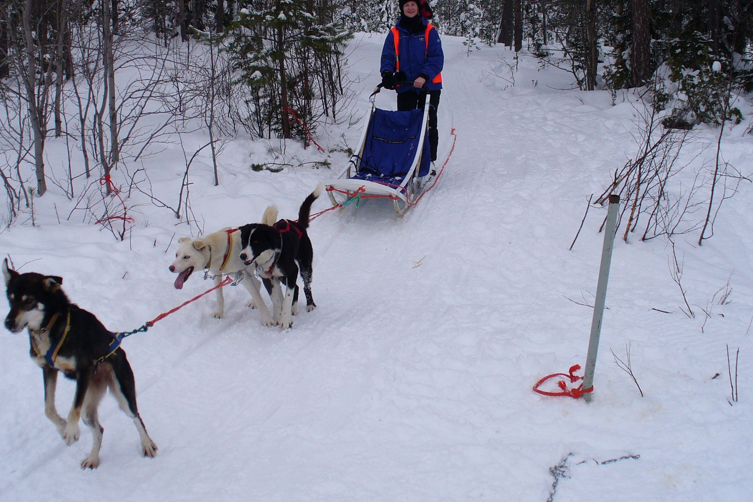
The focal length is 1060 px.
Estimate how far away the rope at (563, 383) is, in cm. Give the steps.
Endpoints: (532, 388), (580, 368)
True size ≈ 23.7 cm
Size in the image = √((580 - 532)² + (388 - 368)²) = 52 px
Depth = focal length · true size / size in the image = 1060 · 23.7 / 52 = 483.1 cm
